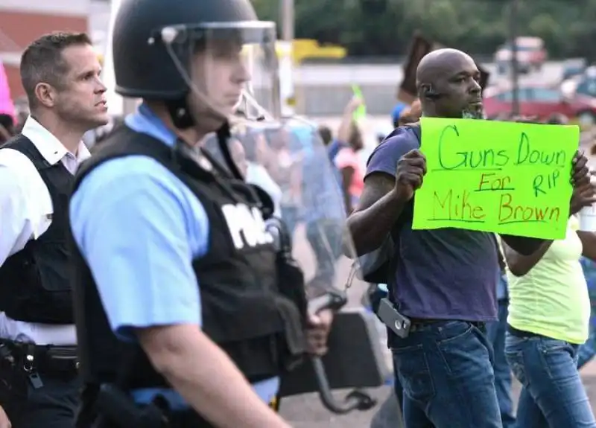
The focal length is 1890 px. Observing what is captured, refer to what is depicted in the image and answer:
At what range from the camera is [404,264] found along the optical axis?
634 centimetres

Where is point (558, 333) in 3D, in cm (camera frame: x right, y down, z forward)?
(101, 46, 735)

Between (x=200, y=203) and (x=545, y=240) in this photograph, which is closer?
(x=200, y=203)

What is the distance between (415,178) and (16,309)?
4.35 feet

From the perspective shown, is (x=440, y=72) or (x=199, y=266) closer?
(x=199, y=266)

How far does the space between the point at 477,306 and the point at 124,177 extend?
2928 millimetres

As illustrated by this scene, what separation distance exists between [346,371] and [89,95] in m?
3.03

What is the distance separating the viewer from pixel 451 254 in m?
6.29

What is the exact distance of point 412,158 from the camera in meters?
6.07

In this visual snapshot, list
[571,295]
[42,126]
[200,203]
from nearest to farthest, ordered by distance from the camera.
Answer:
1. [200,203]
2. [42,126]
3. [571,295]

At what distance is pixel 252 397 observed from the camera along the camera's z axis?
11.1ft

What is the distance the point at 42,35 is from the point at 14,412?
1465 mm

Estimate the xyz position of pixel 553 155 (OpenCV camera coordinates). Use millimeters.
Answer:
(890, -202, 6590)

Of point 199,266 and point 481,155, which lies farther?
point 481,155

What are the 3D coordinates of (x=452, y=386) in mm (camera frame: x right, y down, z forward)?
(500, 559, 6127)

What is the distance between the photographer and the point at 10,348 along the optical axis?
19.7 feet

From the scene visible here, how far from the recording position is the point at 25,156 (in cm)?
606

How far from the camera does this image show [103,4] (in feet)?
154

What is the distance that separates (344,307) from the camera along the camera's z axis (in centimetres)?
369

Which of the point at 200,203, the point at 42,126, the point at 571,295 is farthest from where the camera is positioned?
the point at 571,295

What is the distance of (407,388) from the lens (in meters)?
6.43

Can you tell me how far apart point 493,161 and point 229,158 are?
2830mm

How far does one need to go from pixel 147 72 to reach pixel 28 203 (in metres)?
2.28
